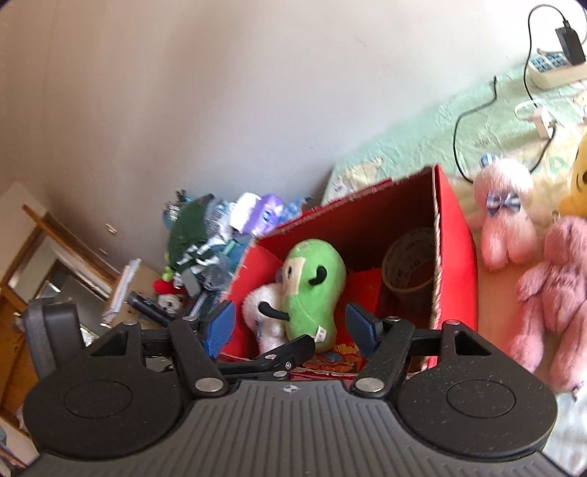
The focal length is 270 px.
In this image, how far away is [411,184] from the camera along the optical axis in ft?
0.78

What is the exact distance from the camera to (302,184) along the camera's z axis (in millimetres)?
815

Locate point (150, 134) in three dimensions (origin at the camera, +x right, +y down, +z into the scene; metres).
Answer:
(-0.492, -0.360, 0.808)

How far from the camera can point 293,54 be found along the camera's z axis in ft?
1.70

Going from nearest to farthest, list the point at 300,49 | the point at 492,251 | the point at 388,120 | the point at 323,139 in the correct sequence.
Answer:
the point at 492,251 → the point at 300,49 → the point at 388,120 → the point at 323,139

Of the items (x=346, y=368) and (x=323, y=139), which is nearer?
(x=346, y=368)

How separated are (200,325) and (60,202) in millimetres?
2199

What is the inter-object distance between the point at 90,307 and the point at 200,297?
3.23 metres

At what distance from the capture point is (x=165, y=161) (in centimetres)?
89.5

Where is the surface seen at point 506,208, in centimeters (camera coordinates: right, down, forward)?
(21.2, -2.9, 21.0)

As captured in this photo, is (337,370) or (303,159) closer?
(337,370)

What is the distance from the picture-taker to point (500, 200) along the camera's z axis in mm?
215

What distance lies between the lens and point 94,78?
0.65m

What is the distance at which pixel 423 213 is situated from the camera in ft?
0.85

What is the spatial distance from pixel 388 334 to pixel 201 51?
73.8cm

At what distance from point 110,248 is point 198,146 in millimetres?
1430

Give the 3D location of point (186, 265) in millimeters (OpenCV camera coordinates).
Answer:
(-316, 82, 773)

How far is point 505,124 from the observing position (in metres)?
0.32

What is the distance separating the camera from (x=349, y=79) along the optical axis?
0.53 metres

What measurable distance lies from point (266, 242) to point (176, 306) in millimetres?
753

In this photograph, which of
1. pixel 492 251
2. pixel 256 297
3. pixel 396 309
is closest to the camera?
pixel 492 251

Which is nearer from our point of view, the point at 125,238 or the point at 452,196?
the point at 452,196

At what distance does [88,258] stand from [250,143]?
6.605 ft
